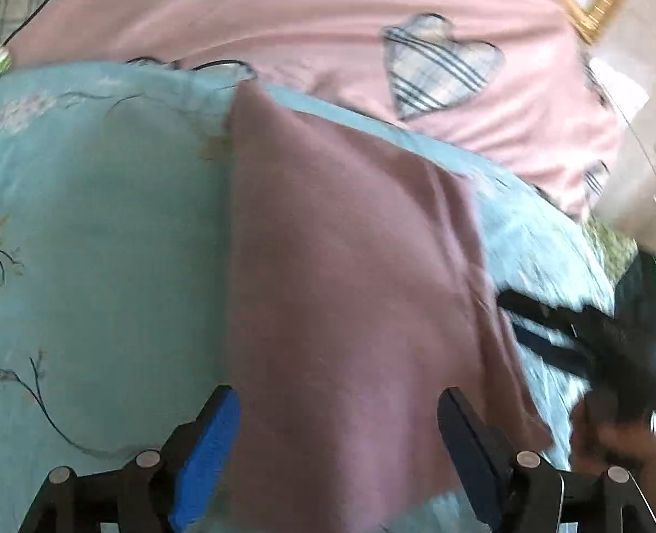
farther object (the point at (177,136) | the point at (173,449)) = The point at (177,136).
more distant: the point at (153,344) or the point at (160,168) = The point at (160,168).
measured distance the point at (86,236) to the point at (173,449) = 0.189 metres.
